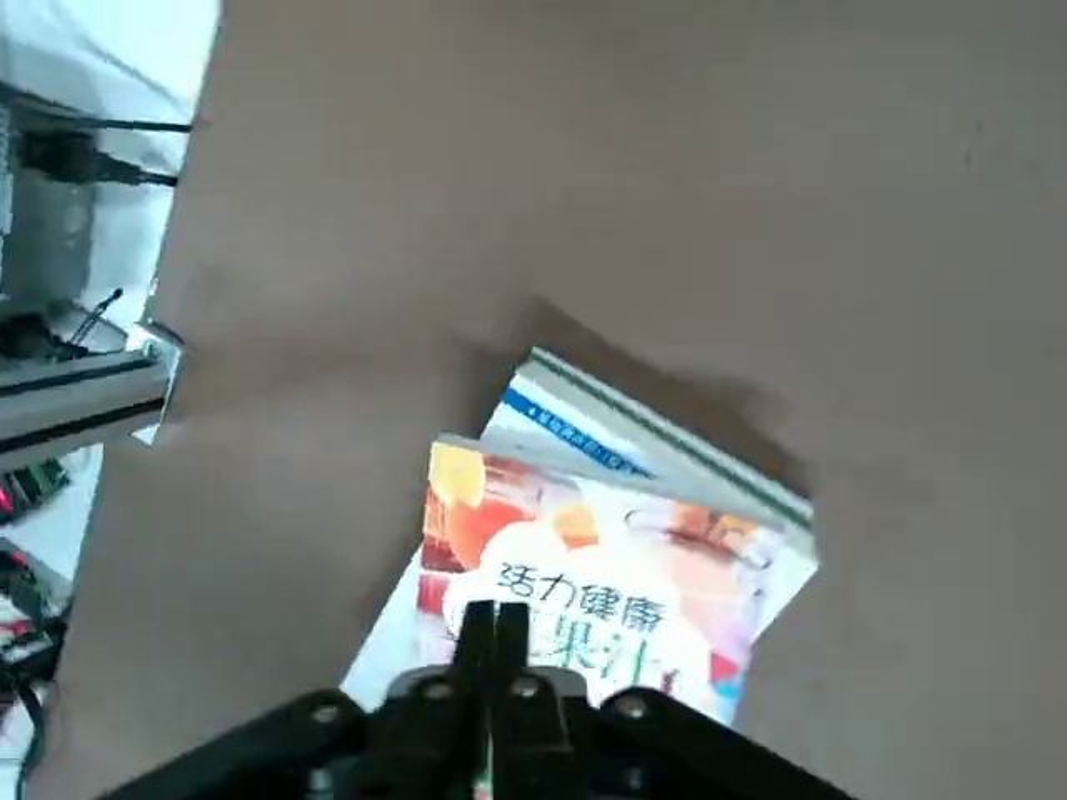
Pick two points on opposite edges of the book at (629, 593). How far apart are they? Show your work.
Real size ≈ 16.9 cm
Edge pixels: (424, 544), (755, 623)
Size in the image = √((755 − 424)² + (623 − 544)²) = 340 px
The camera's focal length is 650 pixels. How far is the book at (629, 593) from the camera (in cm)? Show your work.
Distance from the camera = focal length × real size ÷ size in the image = 650 × 16.9 ÷ 340 = 32.3 cm
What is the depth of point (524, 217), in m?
0.347
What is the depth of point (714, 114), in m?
0.312
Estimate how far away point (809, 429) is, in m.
0.333
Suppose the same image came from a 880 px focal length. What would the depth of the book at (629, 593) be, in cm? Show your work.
Distance from the camera = focal length × real size ÷ size in the image = 880 × 16.9 ÷ 340 = 43.7 cm
